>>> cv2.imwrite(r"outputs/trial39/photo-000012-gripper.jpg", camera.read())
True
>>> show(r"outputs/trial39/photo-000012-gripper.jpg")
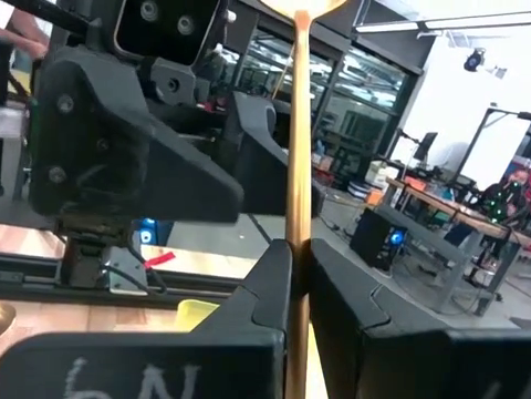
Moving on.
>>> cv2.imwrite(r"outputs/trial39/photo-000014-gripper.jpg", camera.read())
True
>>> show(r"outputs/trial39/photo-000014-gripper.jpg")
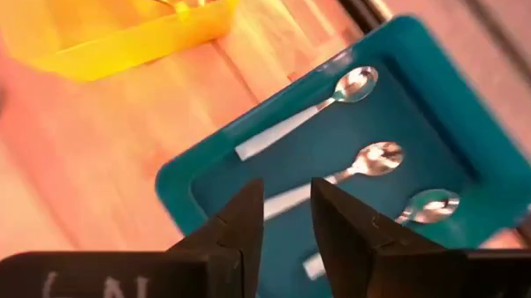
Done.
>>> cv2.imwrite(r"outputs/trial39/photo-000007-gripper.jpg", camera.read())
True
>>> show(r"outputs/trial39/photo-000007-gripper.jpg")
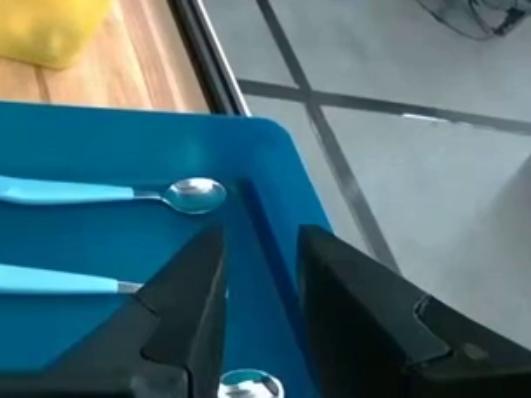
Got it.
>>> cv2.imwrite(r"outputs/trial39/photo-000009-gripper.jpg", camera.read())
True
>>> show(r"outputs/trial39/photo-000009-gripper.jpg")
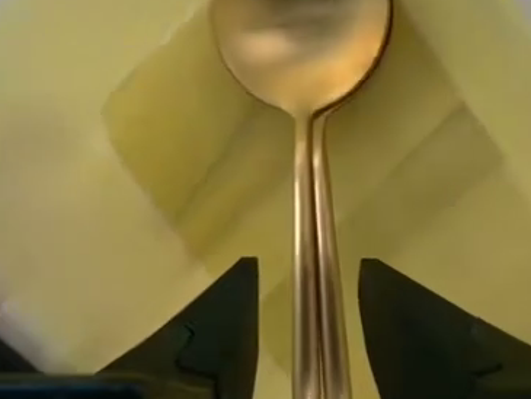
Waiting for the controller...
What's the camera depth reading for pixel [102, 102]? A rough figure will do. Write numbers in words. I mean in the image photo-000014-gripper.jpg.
twenty-seven centimetres
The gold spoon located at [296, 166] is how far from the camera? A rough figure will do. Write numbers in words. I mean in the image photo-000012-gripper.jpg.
eleven centimetres
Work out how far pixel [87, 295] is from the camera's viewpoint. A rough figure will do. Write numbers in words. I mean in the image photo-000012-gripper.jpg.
forty-seven centimetres
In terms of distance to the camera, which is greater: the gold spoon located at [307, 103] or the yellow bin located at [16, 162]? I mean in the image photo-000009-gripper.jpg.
the yellow bin
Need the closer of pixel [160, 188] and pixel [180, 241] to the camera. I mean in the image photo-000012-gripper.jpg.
pixel [160, 188]
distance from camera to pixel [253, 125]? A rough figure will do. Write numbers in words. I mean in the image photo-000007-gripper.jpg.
thirty-nine centimetres
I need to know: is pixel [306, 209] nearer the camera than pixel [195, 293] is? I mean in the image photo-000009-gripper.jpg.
yes
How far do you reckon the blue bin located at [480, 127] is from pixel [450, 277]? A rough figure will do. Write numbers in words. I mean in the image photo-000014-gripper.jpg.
twenty-six centimetres
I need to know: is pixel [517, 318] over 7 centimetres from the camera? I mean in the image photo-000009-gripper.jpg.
yes
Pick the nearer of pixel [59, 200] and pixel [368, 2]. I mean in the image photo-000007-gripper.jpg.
pixel [59, 200]
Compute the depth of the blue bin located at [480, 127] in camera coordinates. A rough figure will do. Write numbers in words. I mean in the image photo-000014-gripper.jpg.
twenty-four centimetres
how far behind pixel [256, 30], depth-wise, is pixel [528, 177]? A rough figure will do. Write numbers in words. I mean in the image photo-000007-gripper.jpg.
thirty-nine centimetres
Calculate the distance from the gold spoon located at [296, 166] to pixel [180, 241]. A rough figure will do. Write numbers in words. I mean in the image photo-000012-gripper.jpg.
two hundred seventy-four centimetres
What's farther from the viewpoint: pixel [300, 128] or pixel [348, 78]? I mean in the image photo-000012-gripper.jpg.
pixel [348, 78]
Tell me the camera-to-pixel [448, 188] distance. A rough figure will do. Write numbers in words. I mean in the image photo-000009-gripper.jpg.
fifteen centimetres
